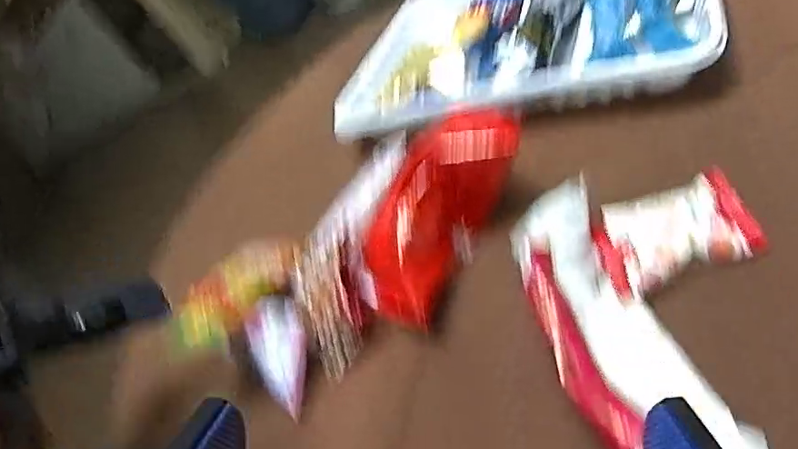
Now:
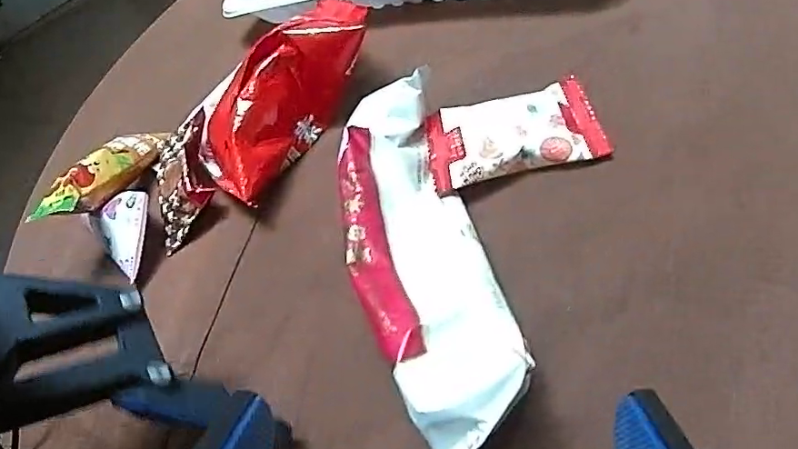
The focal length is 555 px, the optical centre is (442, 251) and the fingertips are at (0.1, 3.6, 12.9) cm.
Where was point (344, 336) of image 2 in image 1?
out of view
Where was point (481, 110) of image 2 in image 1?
[641, 215]
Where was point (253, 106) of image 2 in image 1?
[412, 226]
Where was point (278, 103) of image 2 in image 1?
[435, 220]
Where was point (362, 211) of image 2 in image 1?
[560, 326]
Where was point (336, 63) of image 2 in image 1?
[490, 176]
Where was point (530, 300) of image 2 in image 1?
[734, 395]
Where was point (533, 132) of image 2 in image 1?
[698, 236]
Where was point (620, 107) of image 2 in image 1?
[764, 201]
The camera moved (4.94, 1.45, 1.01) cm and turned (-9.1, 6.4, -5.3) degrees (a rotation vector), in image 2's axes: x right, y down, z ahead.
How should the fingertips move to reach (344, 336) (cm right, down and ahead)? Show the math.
In image 1: out of view, so can't triangulate
Depth ≈ 20.2 cm
Right of the camera = (x - centre x) × depth / focal length = (344 - 442) × 20.2 / 555 = -3.6 cm
Down from the camera = (y - centre y) × depth / focal length = (336 - 251) × 20.2 / 555 = 3.1 cm
From the fingertips = (right, down, depth) - fingertips = (-3.6, 3.1, 20.2) - (0.1, 3.6, 12.9) = (-3.7, -0.5, 7.3) cm
Between the fingers? no
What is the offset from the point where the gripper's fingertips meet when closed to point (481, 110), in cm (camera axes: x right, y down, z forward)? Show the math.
In image 1: (641, 215)
Lens distortion: too large to triangulate
Depth ≈ 22.4 cm
Right of the camera = (x - centre x) × depth / focal length = (481 - 442) × 22.4 / 555 = 1.6 cm
Down from the camera = (y - centre y) × depth / focal length = (110 - 251) × 22.4 / 555 = -5.7 cm
From the fingertips = (right, down, depth) - fingertips = (1.6, -5.7, 22.4) - (0.1, 3.6, 12.9) = (1.5, -9.3, 9.5) cm
Between the fingers? no
